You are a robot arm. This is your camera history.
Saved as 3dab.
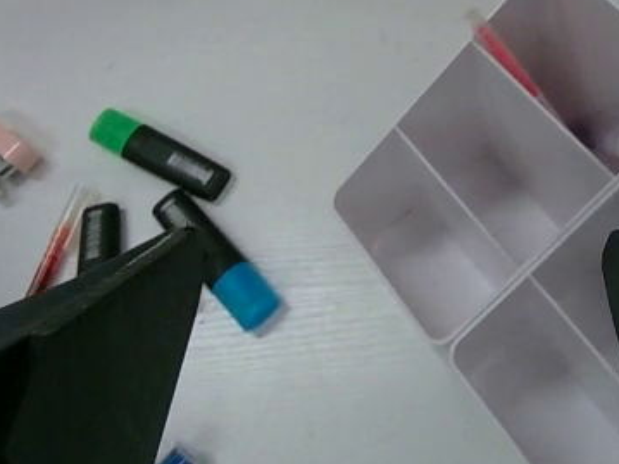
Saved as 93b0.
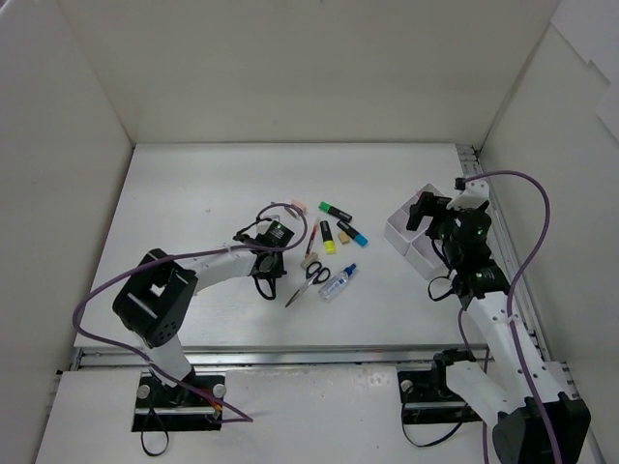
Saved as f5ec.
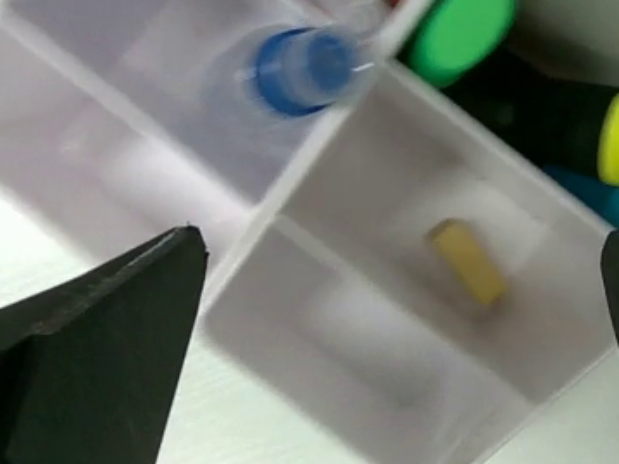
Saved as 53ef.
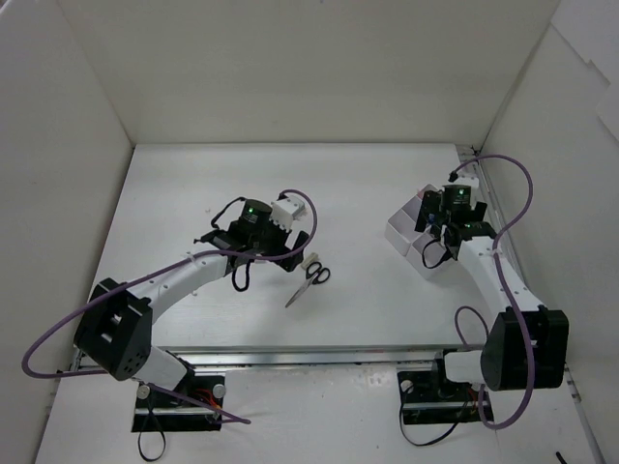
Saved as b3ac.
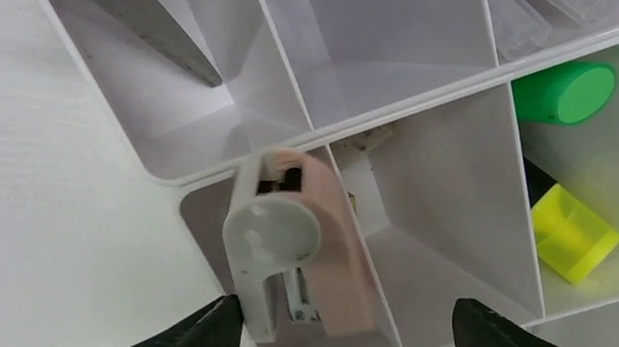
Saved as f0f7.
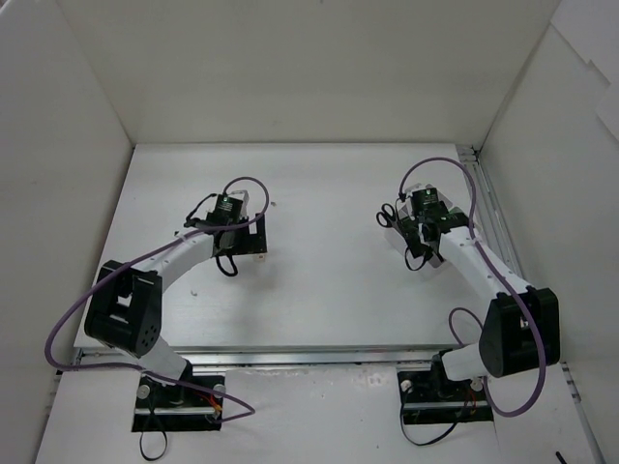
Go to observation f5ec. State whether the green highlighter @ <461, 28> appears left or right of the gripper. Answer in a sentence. To grasp the green highlighter @ <461, 28>, the jaws have to slide right.
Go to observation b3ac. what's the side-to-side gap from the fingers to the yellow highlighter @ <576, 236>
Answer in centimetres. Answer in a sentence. The left-right offset of the yellow highlighter @ <576, 236> with respect to the end effector is 8.8 cm right.
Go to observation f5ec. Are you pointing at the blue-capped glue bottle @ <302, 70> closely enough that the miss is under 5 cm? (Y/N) Y
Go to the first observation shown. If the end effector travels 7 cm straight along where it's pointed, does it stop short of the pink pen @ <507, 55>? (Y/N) Y
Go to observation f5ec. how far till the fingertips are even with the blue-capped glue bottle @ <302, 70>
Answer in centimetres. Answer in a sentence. Ignoring sideways offset, the blue-capped glue bottle @ <302, 70> is ahead of the fingertips along the gripper's pointing direction by 3.0 cm.
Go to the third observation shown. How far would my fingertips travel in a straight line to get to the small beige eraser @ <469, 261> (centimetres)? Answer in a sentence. The small beige eraser @ <469, 261> lies roughly 12.0 cm from the fingertips.
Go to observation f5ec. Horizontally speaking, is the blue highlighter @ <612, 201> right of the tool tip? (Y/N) Y
